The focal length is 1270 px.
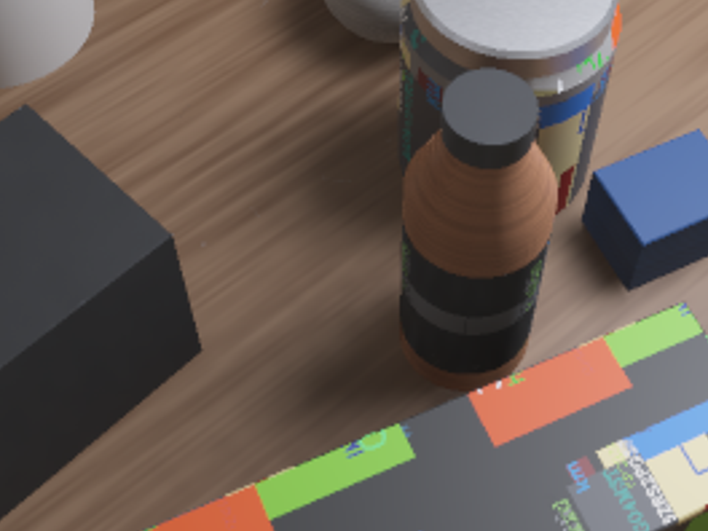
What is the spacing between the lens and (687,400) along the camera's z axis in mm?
424

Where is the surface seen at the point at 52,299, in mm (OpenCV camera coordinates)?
(-98, 11, 428)

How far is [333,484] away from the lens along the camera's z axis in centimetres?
41.3

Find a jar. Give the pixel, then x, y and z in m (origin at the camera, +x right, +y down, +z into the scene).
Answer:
(510,20), at (0.056, -0.088, 0.449)

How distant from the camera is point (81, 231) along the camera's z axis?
1.446 feet

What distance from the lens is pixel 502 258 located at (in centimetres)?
41.7

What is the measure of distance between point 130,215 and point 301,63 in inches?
6.85

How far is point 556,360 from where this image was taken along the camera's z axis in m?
0.433

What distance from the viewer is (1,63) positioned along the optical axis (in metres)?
0.571

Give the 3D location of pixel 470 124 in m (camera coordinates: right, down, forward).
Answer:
(0.036, -0.043, 0.385)

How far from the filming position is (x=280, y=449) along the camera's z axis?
49.4 cm

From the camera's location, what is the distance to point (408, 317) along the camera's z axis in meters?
0.481
